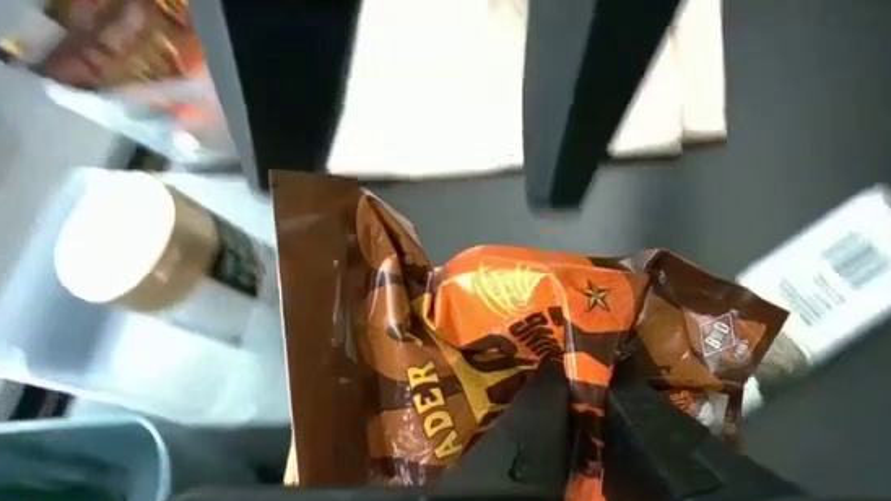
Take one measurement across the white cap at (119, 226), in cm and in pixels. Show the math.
Physical span: about 5.9 cm
Edge pixels: (81, 299), (147, 175)
Span in the image = sqrt((147 - 81)^2 + (299 - 175)^2) = 140 px
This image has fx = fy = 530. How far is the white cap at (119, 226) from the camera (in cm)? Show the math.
Depth = focal length * physical span / span in the image = 530 * 5.9 / 140 = 22.3 cm
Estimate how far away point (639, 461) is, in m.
0.07
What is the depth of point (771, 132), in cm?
27.7
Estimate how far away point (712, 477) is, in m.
0.06
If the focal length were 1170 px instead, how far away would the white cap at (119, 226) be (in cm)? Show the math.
Depth = focal length * physical span / span in the image = 1170 * 5.9 / 140 = 49.3 cm
